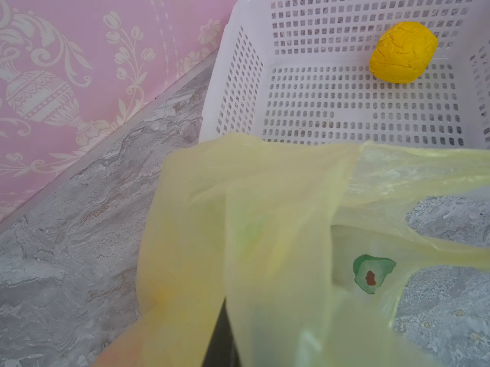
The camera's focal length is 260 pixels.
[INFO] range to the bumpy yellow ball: 31.9 cm
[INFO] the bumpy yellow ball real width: 6.5 cm
